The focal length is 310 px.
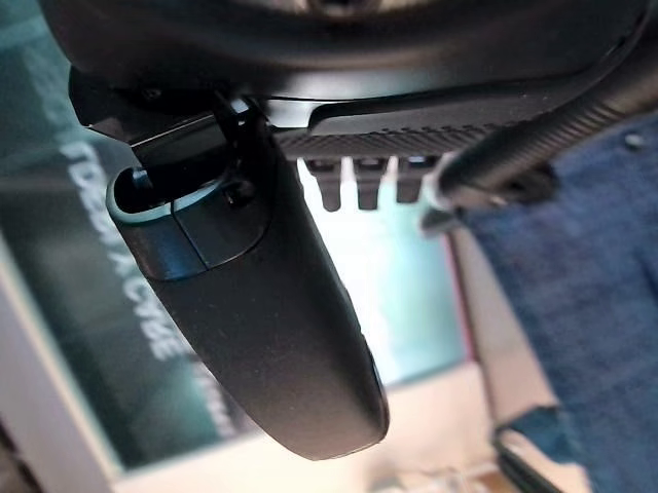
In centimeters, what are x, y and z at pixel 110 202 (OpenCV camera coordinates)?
(-4.5, -1.1, 6.4)

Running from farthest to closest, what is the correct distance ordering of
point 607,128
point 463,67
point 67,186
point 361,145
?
point 67,186, point 607,128, point 361,145, point 463,67

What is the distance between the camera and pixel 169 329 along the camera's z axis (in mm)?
935

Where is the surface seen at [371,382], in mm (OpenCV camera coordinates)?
(12, 37, 90)

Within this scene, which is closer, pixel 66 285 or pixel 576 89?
pixel 576 89

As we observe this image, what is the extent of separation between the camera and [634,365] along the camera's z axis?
0.708 ft

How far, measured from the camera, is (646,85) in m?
0.108

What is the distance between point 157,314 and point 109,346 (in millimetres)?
191

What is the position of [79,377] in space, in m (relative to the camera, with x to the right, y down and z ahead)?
(-0.778, 0.385, 0.964)

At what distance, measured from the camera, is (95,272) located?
2.899 ft

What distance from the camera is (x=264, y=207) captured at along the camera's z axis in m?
0.062

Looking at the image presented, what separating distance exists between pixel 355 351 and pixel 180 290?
0.154ft

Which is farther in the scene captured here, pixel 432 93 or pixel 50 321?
pixel 50 321

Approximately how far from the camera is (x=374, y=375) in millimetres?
93

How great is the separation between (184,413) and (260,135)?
3.913 ft

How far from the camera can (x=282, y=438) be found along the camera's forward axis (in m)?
0.091

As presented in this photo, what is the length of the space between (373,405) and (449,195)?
17.7 cm

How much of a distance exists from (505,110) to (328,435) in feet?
0.309

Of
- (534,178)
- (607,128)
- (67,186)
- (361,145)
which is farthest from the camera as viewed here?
(67,186)

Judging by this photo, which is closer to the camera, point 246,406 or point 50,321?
point 246,406

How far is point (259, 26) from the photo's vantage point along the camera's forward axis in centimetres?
4.5

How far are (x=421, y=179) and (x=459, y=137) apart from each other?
0.075 meters

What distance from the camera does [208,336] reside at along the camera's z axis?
0.231 feet
